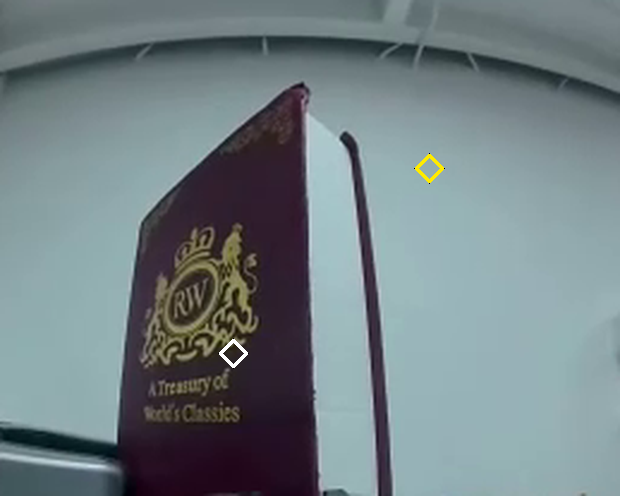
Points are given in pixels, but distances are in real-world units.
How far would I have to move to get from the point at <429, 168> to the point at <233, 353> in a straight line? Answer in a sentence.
The distance from the point at <429, 168> to the point at <233, 353> is 1.57 m.
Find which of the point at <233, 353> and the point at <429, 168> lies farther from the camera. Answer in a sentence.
Between the point at <233, 353> and the point at <429, 168>, the one lying at greater depth is the point at <429, 168>.
